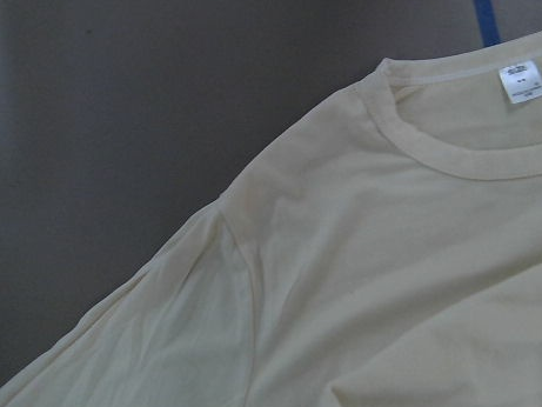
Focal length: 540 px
In this image, is the white neck tag narrower than 0.01 m? Answer yes or no.

no

Camera-to-white neck tag range?

0.322 m

